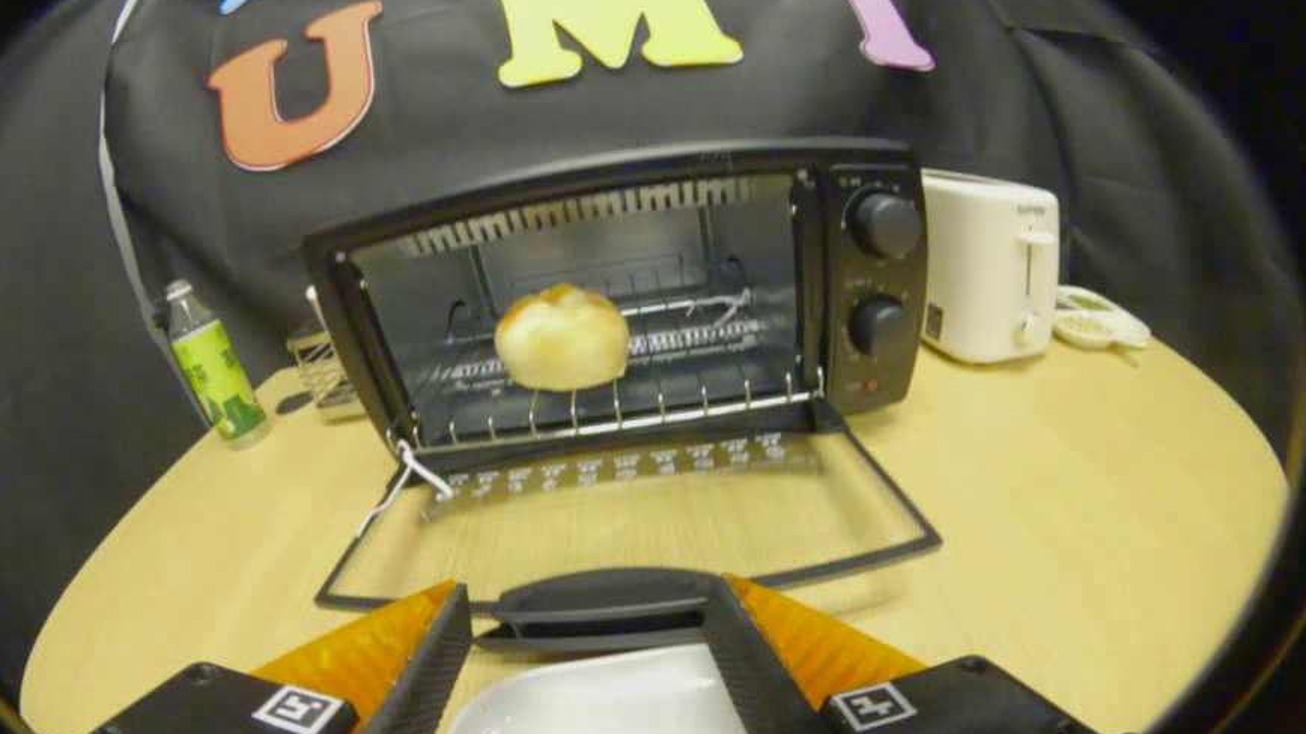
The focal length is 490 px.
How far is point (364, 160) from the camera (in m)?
0.54
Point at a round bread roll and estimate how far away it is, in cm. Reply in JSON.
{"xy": [561, 337], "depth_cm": 24.1}
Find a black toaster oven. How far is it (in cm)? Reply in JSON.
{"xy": [638, 301], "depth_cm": 43.1}
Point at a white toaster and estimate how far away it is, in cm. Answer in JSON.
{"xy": [990, 268], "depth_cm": 24.3}
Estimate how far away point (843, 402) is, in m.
0.27
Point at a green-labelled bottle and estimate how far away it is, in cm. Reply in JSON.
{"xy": [212, 364], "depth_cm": 37.9}
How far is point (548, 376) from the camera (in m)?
0.26
